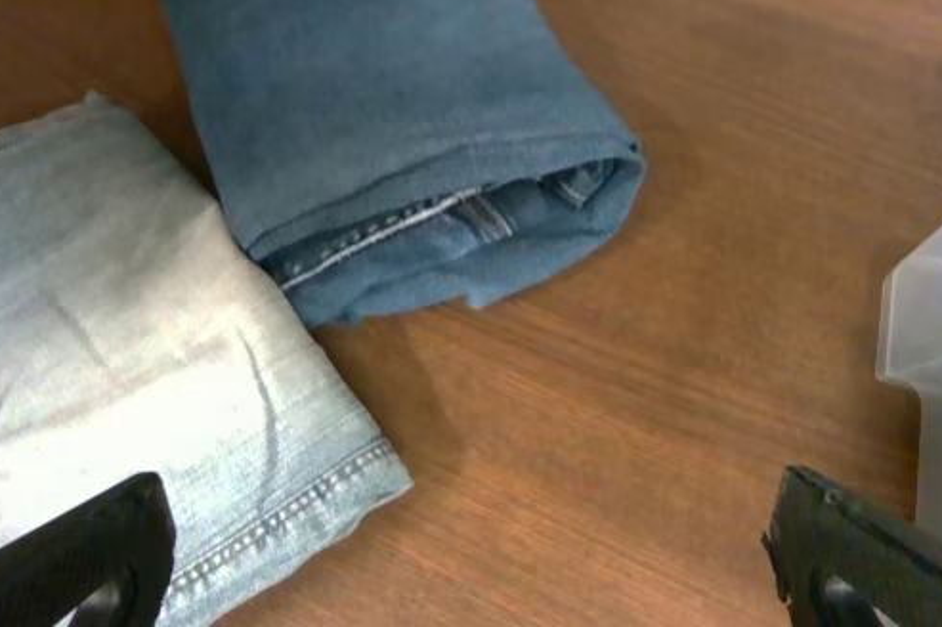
1. Does reaching the blue denim near (427, 161) mean moving the hand left or right?
left
